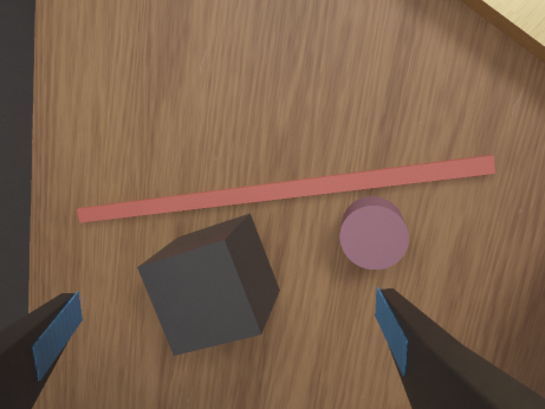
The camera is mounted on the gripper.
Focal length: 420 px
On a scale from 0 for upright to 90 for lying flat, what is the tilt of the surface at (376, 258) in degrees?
~90 deg.
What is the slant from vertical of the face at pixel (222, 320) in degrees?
~90 deg.
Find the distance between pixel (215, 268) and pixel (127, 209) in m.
~0.09 meters.
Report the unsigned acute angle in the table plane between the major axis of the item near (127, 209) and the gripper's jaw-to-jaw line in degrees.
~9 deg.
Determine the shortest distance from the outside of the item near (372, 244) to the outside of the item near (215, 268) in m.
~0.05 meters.
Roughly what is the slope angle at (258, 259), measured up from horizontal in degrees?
~90 deg.
